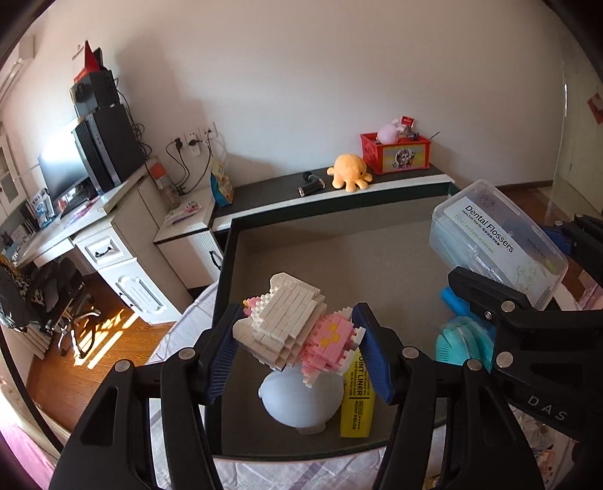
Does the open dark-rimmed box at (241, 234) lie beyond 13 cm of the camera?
yes
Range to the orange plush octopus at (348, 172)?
It's roughly 94.8 cm from the lens.
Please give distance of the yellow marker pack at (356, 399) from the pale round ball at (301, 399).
Looks like 5.7 cm.
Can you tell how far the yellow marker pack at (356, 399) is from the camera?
13.2 cm or so.
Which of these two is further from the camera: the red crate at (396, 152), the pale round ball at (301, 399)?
The red crate.
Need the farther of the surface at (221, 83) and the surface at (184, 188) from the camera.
I'd go with the surface at (184, 188).
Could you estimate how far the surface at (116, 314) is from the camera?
That's 118.5 cm.
